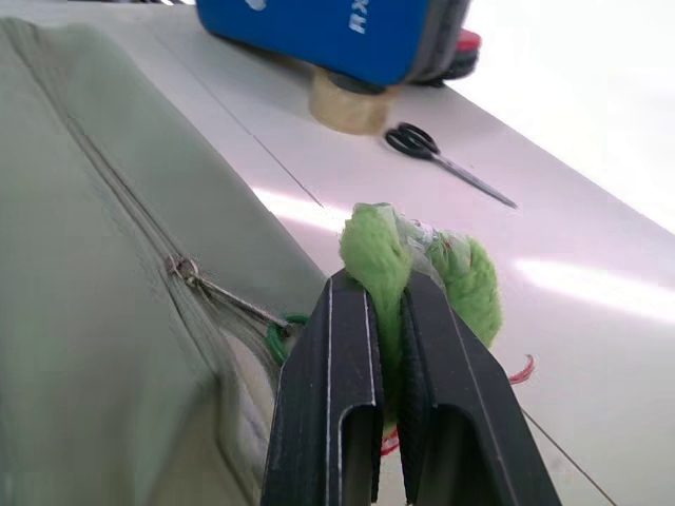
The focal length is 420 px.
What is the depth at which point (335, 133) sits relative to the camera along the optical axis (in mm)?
494

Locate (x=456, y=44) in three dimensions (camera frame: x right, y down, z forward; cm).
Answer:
(15.3, -25.8, 51.3)

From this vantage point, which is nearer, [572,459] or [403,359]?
[403,359]

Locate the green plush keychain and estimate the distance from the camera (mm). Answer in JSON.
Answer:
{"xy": [405, 263], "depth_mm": 79}

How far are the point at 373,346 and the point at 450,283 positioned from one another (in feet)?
0.156

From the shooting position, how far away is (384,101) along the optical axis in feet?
1.588

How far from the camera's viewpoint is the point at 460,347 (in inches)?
2.59

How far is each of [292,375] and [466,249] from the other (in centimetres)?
6.7

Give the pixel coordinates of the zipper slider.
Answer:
[185, 269]

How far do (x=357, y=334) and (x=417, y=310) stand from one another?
0.040ft

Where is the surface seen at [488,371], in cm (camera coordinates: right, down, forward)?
(2.4, 1.8, 6.4)

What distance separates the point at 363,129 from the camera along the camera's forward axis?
49.8cm

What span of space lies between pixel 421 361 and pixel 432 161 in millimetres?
472

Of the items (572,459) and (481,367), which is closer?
(481,367)

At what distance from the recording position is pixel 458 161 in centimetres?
52.0

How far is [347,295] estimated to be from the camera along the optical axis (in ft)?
0.248

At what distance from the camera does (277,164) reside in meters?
0.414

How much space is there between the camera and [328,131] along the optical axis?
19.35 inches

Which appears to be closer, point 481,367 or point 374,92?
point 481,367
